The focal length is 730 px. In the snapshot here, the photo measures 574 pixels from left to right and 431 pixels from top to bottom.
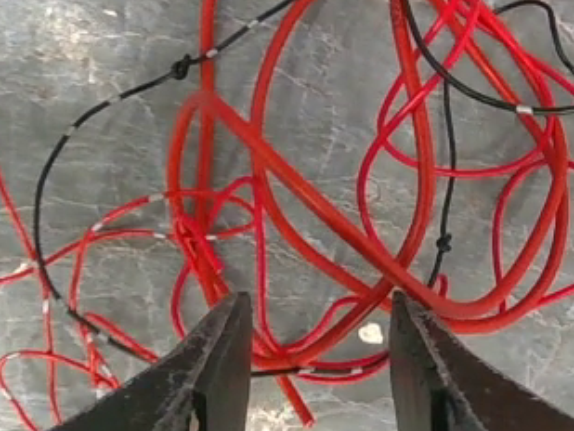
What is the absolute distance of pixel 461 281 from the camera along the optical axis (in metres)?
0.204

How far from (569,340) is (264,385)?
0.090m

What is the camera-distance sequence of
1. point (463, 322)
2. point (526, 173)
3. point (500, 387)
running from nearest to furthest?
point (500, 387) < point (463, 322) < point (526, 173)

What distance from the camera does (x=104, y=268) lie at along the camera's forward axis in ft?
0.662

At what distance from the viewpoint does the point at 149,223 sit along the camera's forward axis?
200 millimetres

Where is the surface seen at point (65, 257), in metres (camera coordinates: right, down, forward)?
(-0.060, 0.011, 0.201)

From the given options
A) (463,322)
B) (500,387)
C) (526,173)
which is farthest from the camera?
(526,173)

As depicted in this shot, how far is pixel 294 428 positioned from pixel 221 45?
109mm

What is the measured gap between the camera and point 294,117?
0.197m

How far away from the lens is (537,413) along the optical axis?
8.5 centimetres

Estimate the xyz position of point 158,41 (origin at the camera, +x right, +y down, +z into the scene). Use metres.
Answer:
(-0.033, -0.046, 0.194)

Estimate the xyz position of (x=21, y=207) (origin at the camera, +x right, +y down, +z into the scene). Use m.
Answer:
(-0.071, -0.002, 0.199)

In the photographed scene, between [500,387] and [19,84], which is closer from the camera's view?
[500,387]

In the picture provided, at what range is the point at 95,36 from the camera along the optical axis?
0.193m

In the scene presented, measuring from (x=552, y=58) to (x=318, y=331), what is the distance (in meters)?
0.100

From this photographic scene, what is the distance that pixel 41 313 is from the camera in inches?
8.00

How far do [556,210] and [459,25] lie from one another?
0.054 metres

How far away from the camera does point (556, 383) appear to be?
0.209 meters

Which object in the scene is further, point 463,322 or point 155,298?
point 155,298

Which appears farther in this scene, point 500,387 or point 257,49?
point 257,49

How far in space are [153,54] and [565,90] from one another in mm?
113

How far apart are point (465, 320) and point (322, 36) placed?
0.083m

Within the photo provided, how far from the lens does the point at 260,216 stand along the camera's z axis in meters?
0.199
